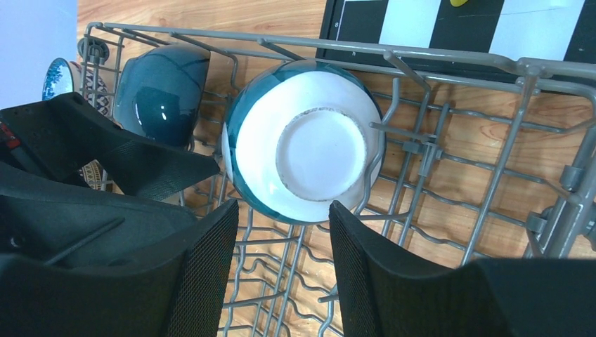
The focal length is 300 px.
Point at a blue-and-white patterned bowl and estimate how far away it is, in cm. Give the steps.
Location: (301, 145)
Edge pixels: (268, 215), (336, 66)
Size in the image = √((336 - 268)² + (215 - 66)²) = 164 px
True size ≈ 10.1 cm
Depth = focal length × true size / size in the image = 300 × 10.1 / 164 = 18.5 cm
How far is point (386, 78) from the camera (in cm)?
23.7
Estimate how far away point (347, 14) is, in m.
0.232
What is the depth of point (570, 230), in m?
0.108
